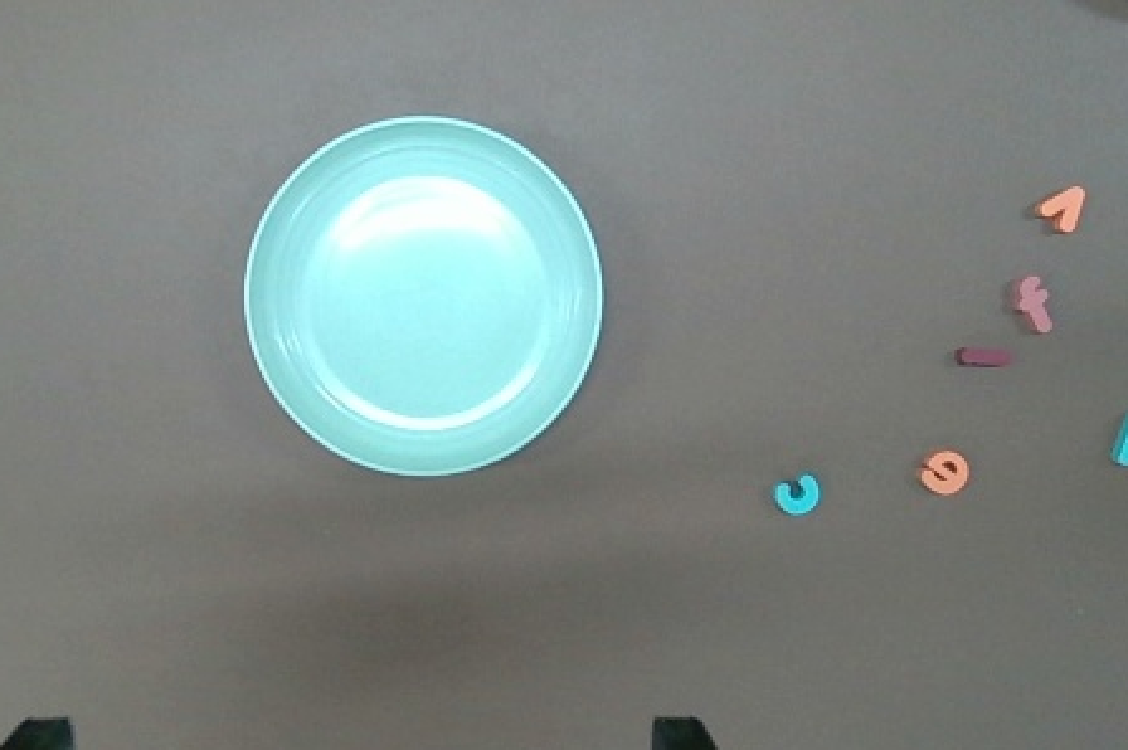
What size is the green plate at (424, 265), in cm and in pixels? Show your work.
Actual span ~ 19.6 cm
Edges: (423, 119), (423, 474)
Apparent span = 474 - 119 = 355 px
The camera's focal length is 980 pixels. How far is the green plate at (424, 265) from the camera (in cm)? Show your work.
Distance from the camera = focal length * actual span / apparent span = 980 * 19.6 / 355 = 54.1 cm
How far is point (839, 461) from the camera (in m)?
0.565
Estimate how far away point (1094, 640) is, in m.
0.573
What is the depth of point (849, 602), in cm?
57.3
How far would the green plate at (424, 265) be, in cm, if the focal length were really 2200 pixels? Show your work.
Distance from the camera = focal length * actual span / apparent span = 2200 * 19.6 / 355 = 121.5 cm
